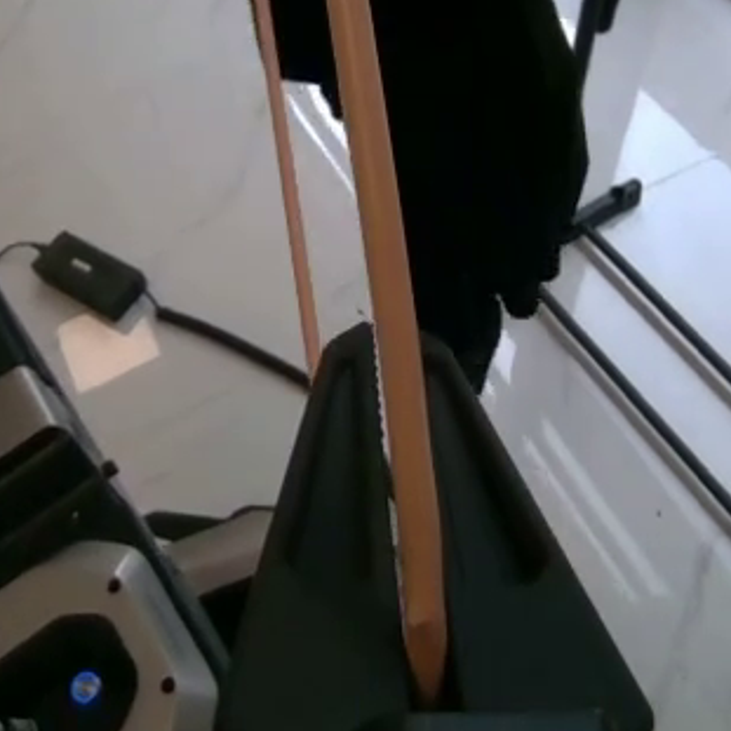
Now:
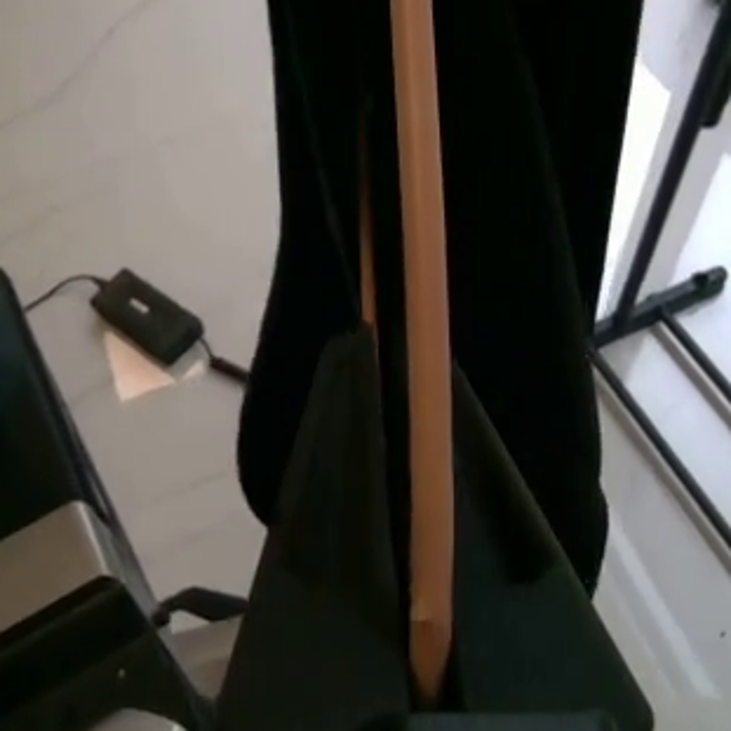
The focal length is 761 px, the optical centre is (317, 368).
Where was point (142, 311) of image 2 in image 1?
[84, 270]
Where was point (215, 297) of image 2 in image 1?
[153, 252]
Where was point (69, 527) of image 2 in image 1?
[14, 389]
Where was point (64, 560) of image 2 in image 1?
[13, 419]
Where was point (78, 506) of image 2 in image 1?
[22, 370]
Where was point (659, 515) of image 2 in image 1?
[594, 416]
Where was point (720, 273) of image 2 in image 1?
[635, 186]
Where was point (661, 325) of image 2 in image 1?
[584, 239]
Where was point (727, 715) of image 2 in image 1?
[667, 589]
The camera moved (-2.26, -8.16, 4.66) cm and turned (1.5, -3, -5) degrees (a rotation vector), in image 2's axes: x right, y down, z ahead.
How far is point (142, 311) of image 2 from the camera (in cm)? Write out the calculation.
Match in image 1: (84, 270)
Lens distortion: small
Without the rotation = (84, 270) rotated by (-1.5, 3, 5) degrees = (136, 274)
Parallax in y = 274 - 311 = -37 px
Pixels from centre = 274 - 368 = -94 px
Depth = (focal length * move down - pixels from centre * move ahead) / parallax = (761 * (-8.16) - (-94) * 4.66) / (-37) = (-6209.76 - (-438.04)) / (-37) = -5771.72 / (-37) = 156.0 cm
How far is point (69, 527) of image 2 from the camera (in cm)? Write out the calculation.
Match in image 1: (14, 389)
Lens distortion: small
Without the rotation = (14, 389) rotated by (-1.5, 3, 5) degrees = (58, 384)
Parallax in y = 384 - 527 = -143 px
Pixels from centre = 384 - 368 = 16 px
Depth = (focal length * move down - pixels from centre * move ahead) / parallax = (761 * (-8.16) - 16 * 4.66) / (-143) = (-6209.76 - 74.56) / (-143) = -6284.32 / (-143) = 43.9 cm
